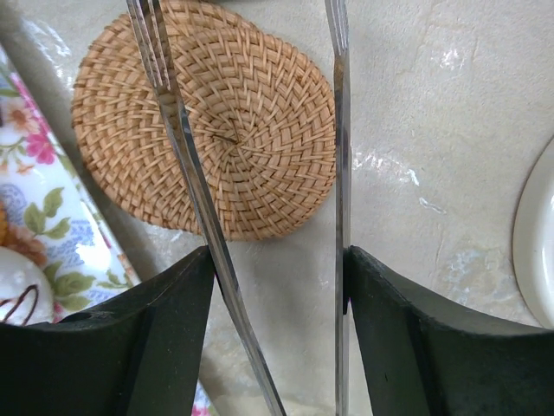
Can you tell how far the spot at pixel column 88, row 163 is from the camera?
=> 160 millimeters.
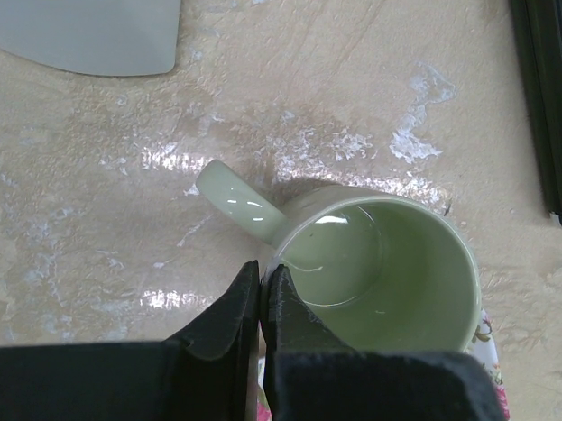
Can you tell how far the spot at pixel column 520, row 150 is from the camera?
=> 221 millimeters.
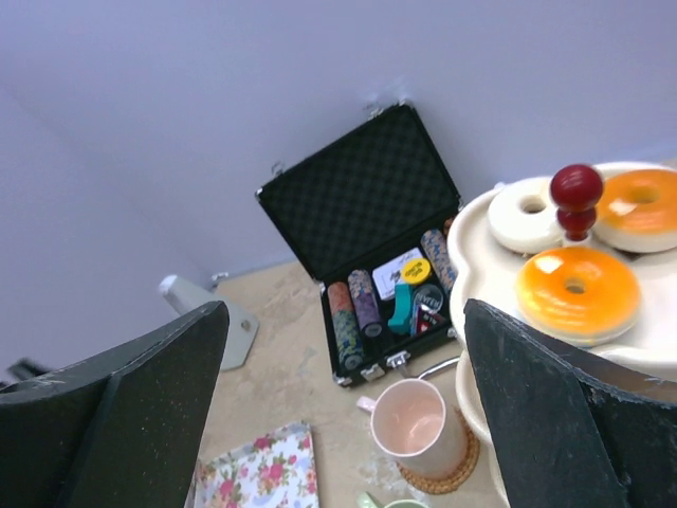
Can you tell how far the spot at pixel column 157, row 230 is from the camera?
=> 1000 millimeters.
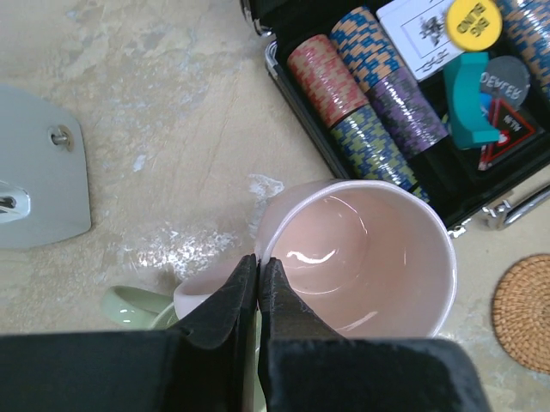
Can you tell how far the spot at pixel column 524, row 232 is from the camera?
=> 310 millimeters.
